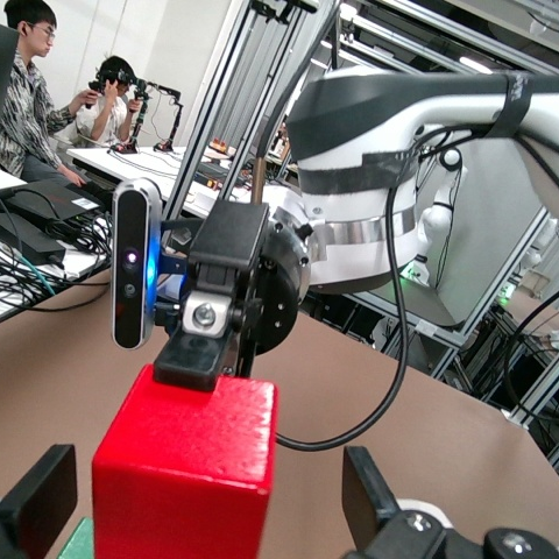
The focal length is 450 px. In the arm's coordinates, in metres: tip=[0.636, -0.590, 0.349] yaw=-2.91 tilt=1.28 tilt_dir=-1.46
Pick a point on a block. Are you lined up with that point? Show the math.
Block: pixel (184, 472)
Where the gripper would land, going straight down: (211, 455)
Offset right in the picture: about -0.012 m
Offset up in the picture: about -0.023 m
Picture right, in the arm's axes = (cos(yaw), sin(yaw)) = (cos(-2.91), sin(-2.91)) = (-0.973, -0.230)
Picture up, in the arm's axes = (-sin(yaw), cos(yaw)) = (0.230, -0.973)
Move = offset right * picture right + offset up * picture up = -0.012 * (-0.973, -0.230) + (-0.023) * (0.230, -0.973) = (0.006, 0.025) m
New position = tip + move = (0.636, -0.590) + (0.006, 0.025) = (0.642, -0.565) m
Distance to move = sqrt(0.006^2 + 0.025^2) = 0.026 m
Lined up (within 0.02 m)? 0.026 >= 0.02, so no
